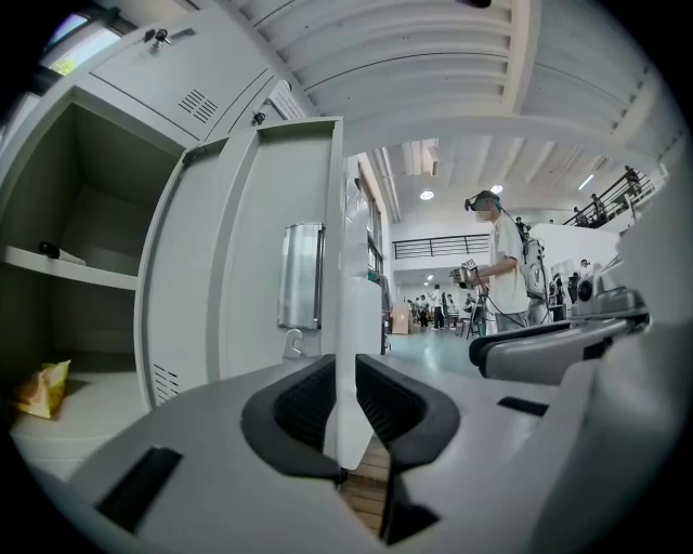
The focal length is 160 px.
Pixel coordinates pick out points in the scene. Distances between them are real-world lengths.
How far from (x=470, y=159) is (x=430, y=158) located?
149.9 cm

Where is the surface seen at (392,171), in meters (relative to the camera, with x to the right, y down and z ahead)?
(1.457, -3.348, 4.640)

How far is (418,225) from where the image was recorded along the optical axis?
6172 mm

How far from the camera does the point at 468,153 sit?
11.857 ft

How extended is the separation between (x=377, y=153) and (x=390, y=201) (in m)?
2.423

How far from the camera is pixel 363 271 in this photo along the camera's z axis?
43.48 inches

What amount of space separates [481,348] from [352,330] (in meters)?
0.661

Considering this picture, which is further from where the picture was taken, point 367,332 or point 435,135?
point 435,135

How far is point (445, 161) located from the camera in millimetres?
4160

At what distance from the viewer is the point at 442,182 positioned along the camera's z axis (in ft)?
16.702

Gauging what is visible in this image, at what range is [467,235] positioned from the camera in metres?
5.581

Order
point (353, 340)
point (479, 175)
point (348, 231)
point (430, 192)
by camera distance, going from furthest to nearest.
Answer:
1. point (430, 192)
2. point (479, 175)
3. point (348, 231)
4. point (353, 340)

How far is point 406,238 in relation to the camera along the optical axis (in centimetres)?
618.5

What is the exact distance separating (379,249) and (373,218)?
1.132m

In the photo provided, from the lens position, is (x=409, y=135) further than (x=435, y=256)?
No

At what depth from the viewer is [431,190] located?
5.586 m

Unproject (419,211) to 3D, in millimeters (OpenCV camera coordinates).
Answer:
(3041, -2684, 6281)
